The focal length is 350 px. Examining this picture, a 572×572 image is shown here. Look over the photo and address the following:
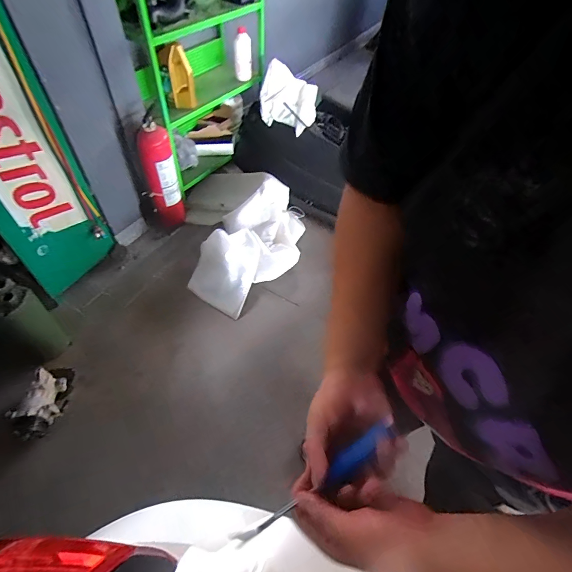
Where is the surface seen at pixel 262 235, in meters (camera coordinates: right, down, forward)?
(-0.122, -0.257, 1.788)

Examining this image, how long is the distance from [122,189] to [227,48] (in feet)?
3.475

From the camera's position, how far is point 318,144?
6.654ft

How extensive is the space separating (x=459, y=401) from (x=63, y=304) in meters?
1.643

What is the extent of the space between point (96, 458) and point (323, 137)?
6.364ft

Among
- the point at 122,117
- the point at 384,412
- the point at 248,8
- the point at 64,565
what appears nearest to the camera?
the point at 64,565

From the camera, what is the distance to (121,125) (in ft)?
5.229

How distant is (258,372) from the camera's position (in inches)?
60.48

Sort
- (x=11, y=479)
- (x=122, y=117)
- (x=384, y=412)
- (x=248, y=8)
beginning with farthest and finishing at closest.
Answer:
(x=248, y=8) > (x=122, y=117) > (x=11, y=479) > (x=384, y=412)

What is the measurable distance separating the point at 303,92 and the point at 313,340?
1464mm

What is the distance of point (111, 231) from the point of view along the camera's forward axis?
1.650 meters

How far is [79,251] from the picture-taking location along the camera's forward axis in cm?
155.8

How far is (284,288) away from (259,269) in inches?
6.25

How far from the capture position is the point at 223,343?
5.089ft

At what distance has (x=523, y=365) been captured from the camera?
0.882ft

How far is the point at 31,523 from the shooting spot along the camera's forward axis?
4.085 ft

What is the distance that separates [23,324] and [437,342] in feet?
5.306

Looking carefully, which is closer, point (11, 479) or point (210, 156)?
point (11, 479)

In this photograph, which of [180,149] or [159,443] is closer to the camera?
[159,443]

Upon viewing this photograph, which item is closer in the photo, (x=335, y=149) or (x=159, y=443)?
(x=159, y=443)

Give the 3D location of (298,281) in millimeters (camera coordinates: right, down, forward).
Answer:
(63, -23, 1734)

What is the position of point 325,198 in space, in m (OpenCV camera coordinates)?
(0.237, -0.529, 2.094)

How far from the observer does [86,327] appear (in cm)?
155.8
